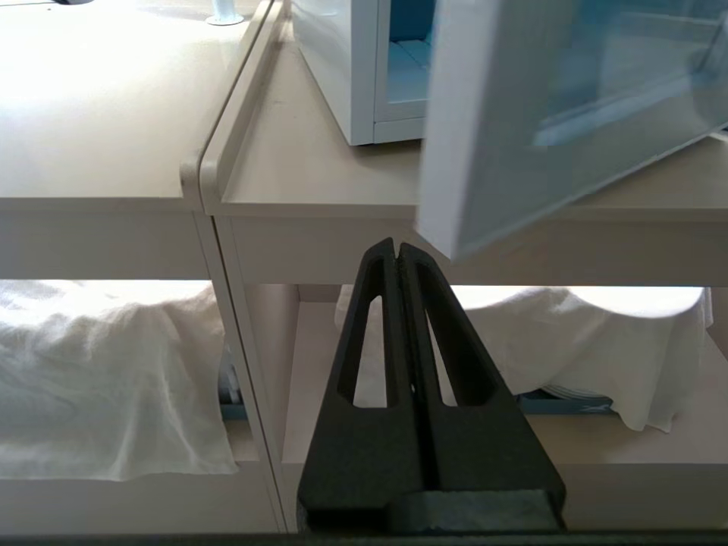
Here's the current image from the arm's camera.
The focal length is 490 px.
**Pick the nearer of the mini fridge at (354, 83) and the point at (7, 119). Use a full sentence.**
Comparing how far the mini fridge at (354, 83) and the point at (7, 119) are from the camera, the nearer is the mini fridge at (354, 83).

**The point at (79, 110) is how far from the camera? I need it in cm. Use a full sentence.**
Measured from the camera, the point at (79, 110) is 53 cm away.

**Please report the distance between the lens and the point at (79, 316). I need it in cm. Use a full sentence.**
In camera coordinates, the point at (79, 316) has a depth of 71 cm.

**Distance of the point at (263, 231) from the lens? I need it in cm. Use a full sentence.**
The estimated depth of the point at (263, 231) from the camera is 44 cm.

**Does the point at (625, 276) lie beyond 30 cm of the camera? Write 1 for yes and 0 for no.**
1

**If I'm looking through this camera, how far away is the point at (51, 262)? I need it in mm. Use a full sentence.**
The camera sees the point at (51, 262) at a depth of 462 mm.

